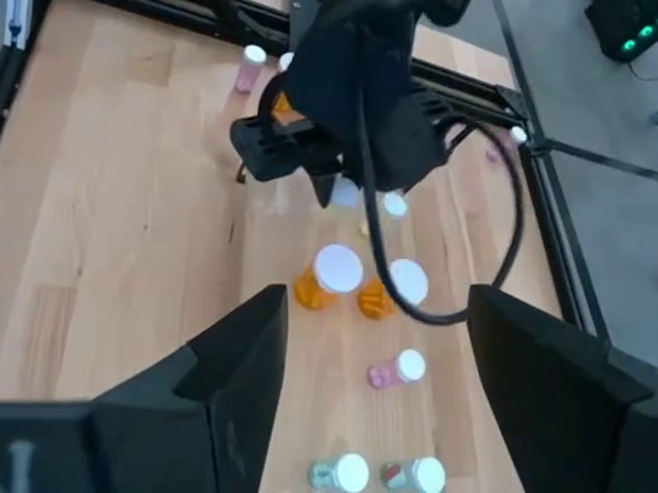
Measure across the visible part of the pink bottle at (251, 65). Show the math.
Real size ≈ 6.4 cm
Edge pixels: (244, 93), (257, 46)
Size in the image = √((257 − 244)² + (93 − 46)²) = 49 px
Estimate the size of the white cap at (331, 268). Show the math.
Real size ≈ 4.4 cm
Edge pixels: (314, 268), (362, 268)
Size in the image = 362 − 314 = 48 px
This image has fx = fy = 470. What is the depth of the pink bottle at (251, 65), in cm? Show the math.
Distance from the camera = focal length × real size ÷ size in the image = 470 × 6.4 ÷ 49 = 61.4 cm
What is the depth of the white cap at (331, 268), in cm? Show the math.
Distance from the camera = focal length × real size ÷ size in the image = 470 × 4.4 ÷ 48 = 43.1 cm
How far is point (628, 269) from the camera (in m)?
2.21
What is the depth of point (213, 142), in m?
0.56
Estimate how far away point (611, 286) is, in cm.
210.5
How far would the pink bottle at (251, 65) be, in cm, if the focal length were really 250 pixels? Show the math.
Distance from the camera = focal length × real size ÷ size in the image = 250 × 6.4 ÷ 49 = 32.7 cm
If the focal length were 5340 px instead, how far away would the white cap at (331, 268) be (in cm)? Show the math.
Distance from the camera = focal length × real size ÷ size in the image = 5340 × 4.4 ÷ 48 = 489.5 cm
